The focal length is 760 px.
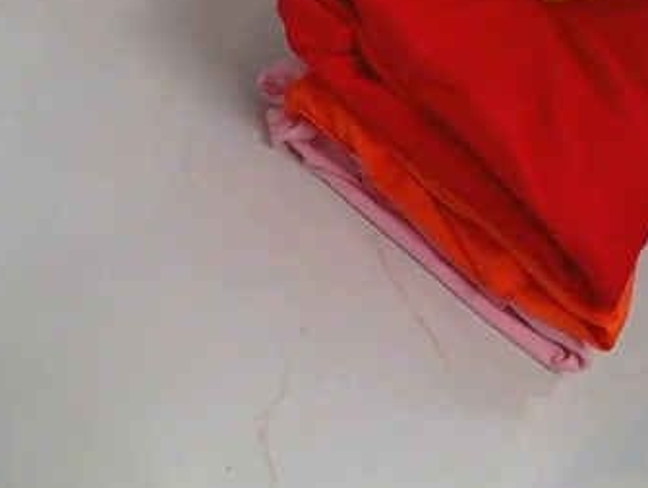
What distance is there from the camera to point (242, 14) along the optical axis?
43.4 centimetres

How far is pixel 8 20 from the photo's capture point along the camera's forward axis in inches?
13.15

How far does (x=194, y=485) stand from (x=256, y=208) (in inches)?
5.18

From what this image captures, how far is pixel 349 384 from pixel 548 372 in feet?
0.38

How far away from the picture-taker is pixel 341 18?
31.9cm

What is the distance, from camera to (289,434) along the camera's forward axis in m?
0.27

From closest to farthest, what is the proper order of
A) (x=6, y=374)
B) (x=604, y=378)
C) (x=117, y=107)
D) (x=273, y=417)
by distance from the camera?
1. (x=6, y=374)
2. (x=273, y=417)
3. (x=117, y=107)
4. (x=604, y=378)

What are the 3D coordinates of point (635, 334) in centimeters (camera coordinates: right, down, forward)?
(17.3, 5.0, 42.3)

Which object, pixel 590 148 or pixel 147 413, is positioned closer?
pixel 147 413

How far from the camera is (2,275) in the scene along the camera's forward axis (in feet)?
0.84

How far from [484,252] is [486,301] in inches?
1.03

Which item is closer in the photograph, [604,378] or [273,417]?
[273,417]

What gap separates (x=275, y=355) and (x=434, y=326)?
0.286 feet

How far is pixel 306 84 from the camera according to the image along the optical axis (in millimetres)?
351

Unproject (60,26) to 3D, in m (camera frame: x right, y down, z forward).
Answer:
(-0.122, -0.101, 0.349)

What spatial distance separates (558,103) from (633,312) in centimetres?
16.7

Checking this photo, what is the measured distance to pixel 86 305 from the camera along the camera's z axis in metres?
0.26

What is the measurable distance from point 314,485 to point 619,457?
16.4 centimetres

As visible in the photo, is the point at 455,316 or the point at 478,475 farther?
the point at 455,316

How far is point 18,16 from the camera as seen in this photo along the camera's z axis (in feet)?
1.11

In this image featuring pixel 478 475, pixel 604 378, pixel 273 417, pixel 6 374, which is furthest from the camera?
pixel 604 378

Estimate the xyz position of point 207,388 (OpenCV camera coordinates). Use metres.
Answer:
(-0.040, 0.050, 0.267)

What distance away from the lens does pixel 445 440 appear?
0.31 meters
